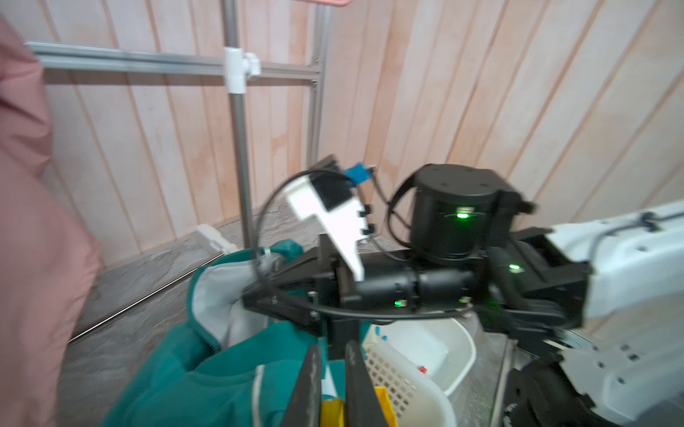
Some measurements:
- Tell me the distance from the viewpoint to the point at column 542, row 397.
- 30.8cm
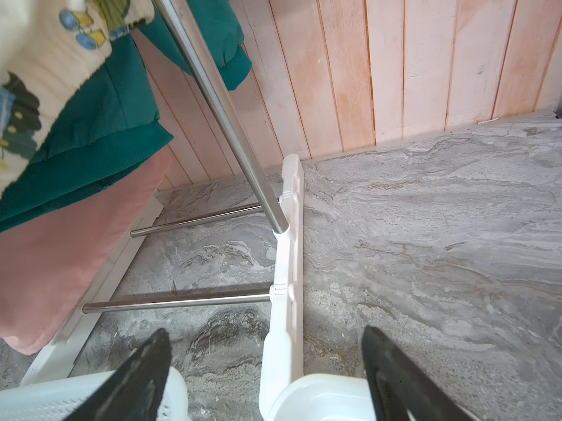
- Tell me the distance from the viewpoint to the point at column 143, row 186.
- 39.1cm
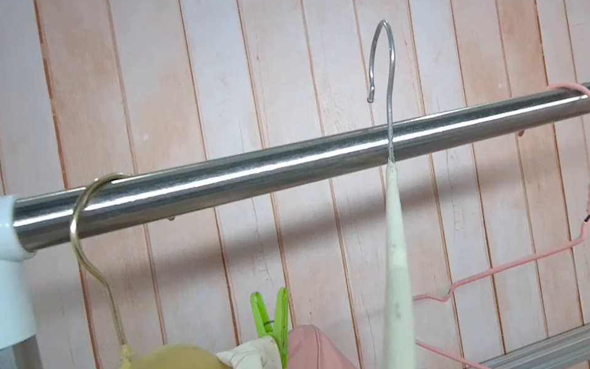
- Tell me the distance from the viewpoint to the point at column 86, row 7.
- 52.3cm
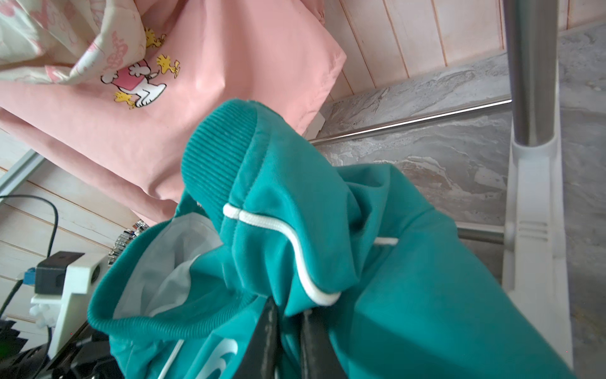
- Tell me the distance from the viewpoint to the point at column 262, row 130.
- 8.4cm
